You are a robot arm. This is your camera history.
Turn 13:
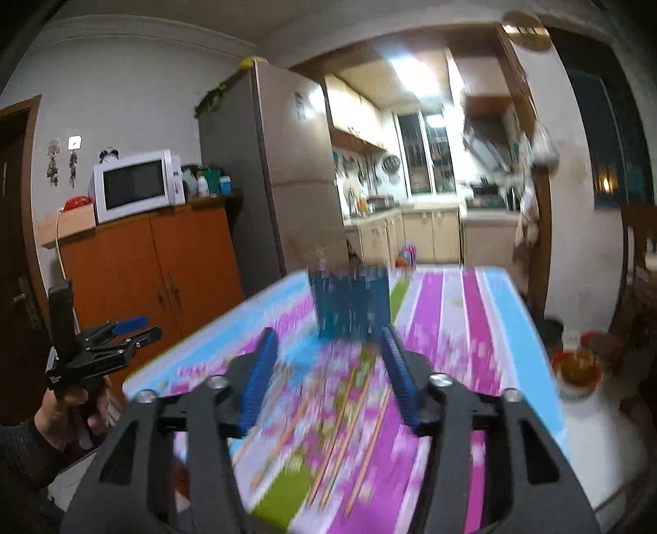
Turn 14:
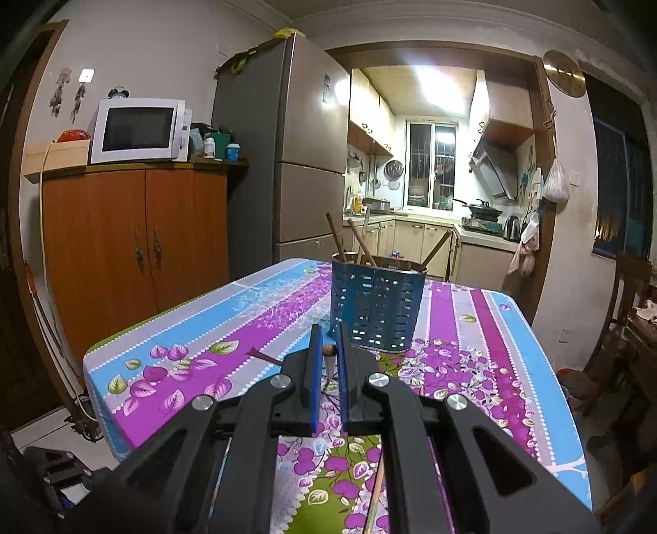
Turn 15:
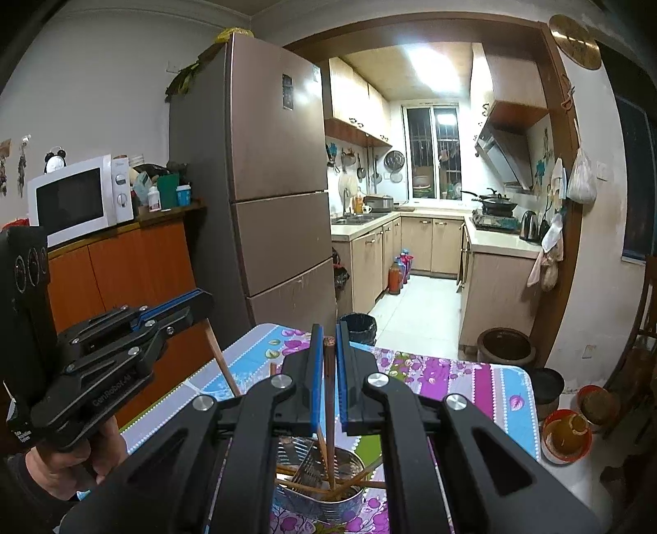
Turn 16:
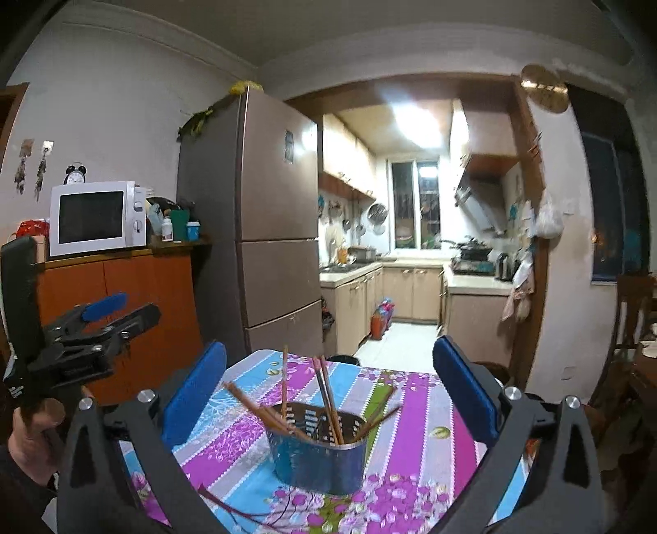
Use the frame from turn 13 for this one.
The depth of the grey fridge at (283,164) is one thousand one hundred thirteen millimetres.
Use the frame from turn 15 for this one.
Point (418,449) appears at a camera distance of forty-nine millimetres.
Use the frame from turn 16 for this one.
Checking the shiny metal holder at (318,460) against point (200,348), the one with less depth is the shiny metal holder at (318,460).
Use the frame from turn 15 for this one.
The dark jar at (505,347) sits one thousand two hundred thirty-four millimetres from the camera.
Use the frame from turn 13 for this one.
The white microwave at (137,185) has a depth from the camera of seven hundred thirty-seven millimetres.
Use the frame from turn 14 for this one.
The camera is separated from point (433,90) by two thousand one hundred four millimetres.
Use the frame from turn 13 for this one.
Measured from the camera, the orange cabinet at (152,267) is eight hundred twenty-eight millimetres away.
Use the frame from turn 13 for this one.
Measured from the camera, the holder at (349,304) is four hundred thirty-five millimetres away.
